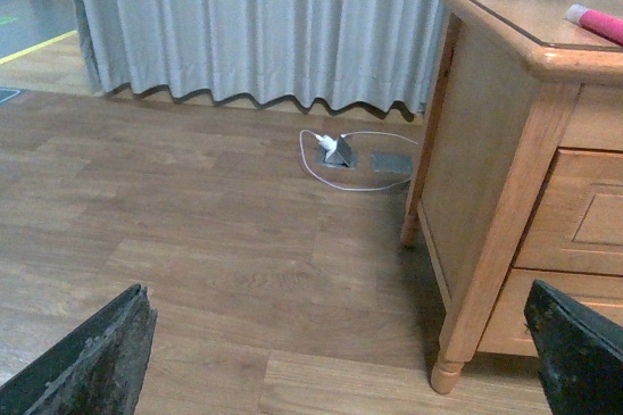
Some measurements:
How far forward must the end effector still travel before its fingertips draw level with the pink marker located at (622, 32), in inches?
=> That'd be 13.1 in.
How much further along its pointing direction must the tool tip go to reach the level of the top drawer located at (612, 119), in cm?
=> 32.3 cm more.
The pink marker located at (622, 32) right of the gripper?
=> yes
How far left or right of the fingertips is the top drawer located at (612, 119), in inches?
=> It comes to 11.4 in to the right.
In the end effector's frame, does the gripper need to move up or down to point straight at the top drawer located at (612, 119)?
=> It's down.
